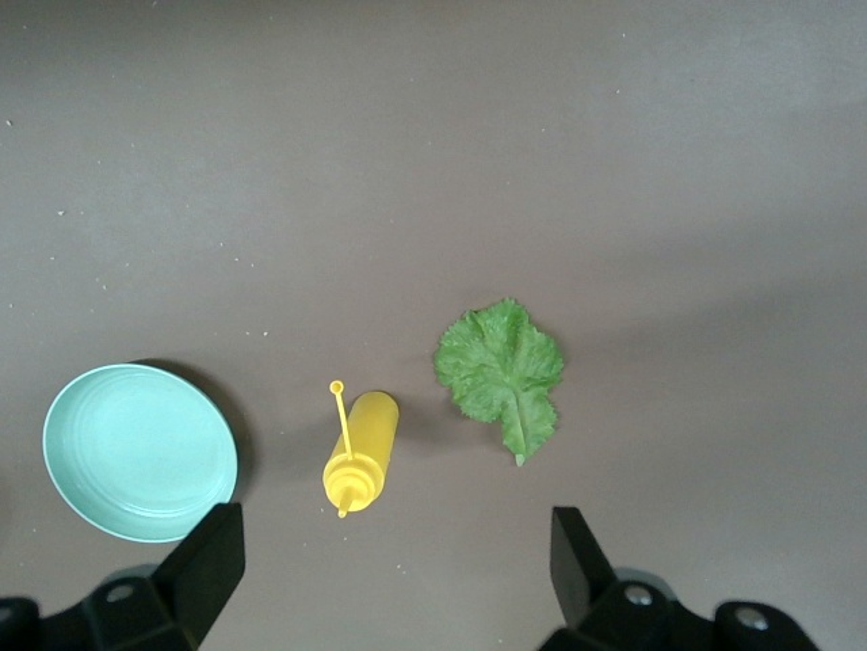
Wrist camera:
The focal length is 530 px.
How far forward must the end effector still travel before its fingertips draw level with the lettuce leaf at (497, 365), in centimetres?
Roughly 34.9 cm ahead of the tips.

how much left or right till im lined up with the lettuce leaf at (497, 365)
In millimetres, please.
73 mm right.

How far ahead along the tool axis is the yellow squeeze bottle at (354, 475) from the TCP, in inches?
Approx. 8.7 in.

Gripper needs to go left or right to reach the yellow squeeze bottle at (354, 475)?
That's left.

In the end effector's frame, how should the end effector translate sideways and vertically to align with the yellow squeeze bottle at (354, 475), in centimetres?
Move 4.9 cm left and 7.6 cm down.

